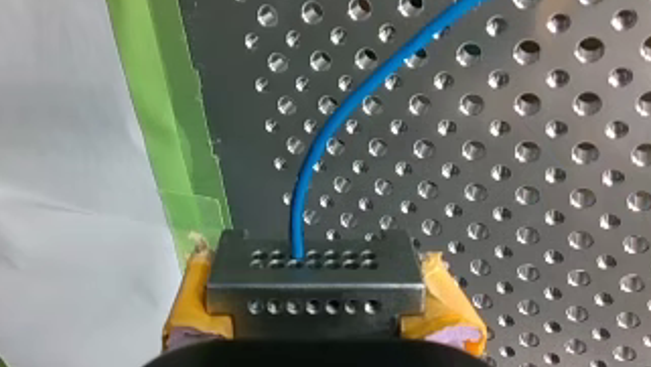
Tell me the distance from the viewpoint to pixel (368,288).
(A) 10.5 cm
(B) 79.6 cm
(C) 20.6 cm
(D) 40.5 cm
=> A
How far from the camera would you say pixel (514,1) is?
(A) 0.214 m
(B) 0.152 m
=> A
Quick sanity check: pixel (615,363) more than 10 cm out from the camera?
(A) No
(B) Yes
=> B
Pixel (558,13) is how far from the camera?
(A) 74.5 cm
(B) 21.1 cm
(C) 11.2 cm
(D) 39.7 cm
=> B
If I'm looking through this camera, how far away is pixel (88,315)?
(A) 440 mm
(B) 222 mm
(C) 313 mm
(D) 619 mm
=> A
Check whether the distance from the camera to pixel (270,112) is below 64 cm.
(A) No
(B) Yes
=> B
